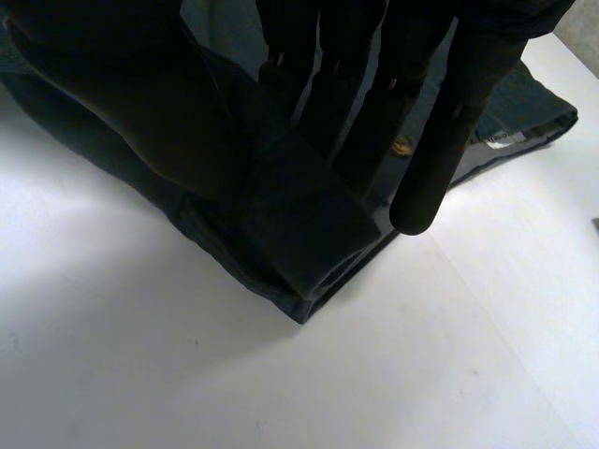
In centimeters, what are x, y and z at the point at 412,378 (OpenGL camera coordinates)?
(5.1, -6.9, -16.0)

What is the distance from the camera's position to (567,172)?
0.32 metres

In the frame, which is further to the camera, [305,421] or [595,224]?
[595,224]

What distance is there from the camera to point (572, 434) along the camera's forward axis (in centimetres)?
18.1

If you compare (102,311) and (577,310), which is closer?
(102,311)

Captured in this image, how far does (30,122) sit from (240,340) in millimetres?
122

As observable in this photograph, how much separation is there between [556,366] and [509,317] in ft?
0.12

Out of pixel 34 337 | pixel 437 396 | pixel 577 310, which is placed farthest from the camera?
pixel 577 310

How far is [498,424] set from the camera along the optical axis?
0.548 feet

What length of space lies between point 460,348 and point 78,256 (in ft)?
0.56

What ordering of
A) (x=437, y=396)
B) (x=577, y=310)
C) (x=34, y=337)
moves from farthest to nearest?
(x=577, y=310) → (x=437, y=396) → (x=34, y=337)

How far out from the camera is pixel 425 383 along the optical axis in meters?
0.16

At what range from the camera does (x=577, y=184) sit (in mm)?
311

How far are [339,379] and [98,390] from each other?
0.09m

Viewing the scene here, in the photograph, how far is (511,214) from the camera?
25.1cm

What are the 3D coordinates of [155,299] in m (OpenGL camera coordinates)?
(-0.051, -0.028, -0.133)

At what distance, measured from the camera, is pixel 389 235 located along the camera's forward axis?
0.19 meters

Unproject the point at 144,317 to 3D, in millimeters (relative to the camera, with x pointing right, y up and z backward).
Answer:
(-53, -34, -129)

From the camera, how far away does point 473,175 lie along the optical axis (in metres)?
0.26

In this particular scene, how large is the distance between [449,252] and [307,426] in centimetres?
12.5

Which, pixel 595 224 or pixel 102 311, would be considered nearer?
pixel 102 311

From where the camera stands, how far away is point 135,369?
0.12m

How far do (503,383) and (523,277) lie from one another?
7.4 centimetres
